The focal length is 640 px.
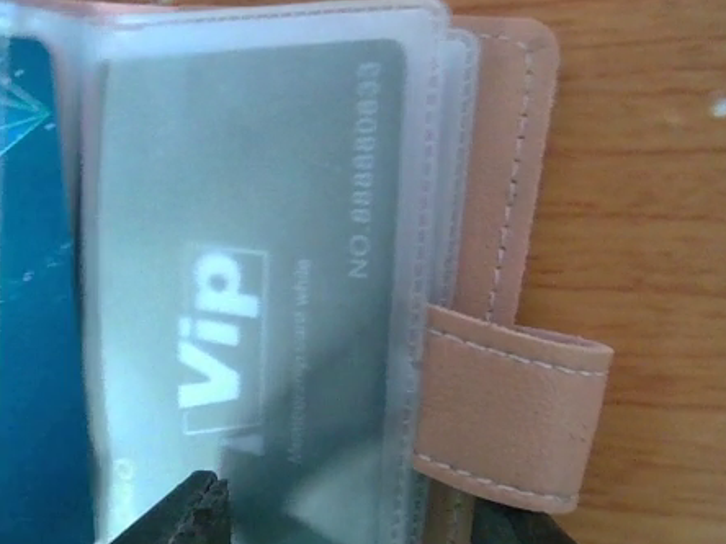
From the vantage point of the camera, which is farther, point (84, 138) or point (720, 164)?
point (84, 138)

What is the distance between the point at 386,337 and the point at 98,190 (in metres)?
0.054

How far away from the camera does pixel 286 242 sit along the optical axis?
8.9 cm

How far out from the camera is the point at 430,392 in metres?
0.086

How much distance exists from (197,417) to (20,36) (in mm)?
66

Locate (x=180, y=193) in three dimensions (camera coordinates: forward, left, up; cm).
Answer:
(9.5, 2.7, 1.2)

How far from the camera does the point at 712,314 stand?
0.279 feet

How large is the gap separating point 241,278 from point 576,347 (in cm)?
4.7

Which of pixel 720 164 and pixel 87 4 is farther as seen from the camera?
pixel 87 4

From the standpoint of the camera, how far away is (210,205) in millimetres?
93

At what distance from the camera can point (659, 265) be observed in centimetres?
8.6

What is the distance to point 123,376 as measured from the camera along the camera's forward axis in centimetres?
10.3

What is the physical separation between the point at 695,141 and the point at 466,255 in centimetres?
3.3

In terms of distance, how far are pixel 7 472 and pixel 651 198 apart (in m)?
0.111

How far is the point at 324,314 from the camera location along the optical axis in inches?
3.47

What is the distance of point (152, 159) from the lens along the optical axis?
97 mm

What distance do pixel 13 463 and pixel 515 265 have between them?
89mm

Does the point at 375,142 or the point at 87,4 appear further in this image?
the point at 87,4

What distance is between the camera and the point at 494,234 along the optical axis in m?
0.089

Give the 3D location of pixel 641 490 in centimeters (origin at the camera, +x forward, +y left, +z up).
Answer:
(9.0, -3.9, -3.1)

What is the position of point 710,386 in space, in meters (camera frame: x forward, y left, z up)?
(0.086, -0.046, -0.015)
